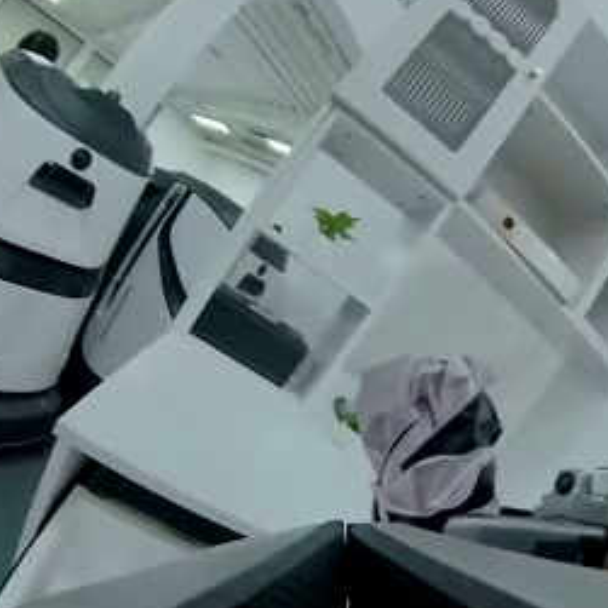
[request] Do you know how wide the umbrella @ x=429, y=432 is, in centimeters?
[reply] The umbrella @ x=429, y=432 measures 8.4cm across.
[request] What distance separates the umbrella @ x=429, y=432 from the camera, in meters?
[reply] From the viewpoint of this photo, the umbrella @ x=429, y=432 is 0.198m away.
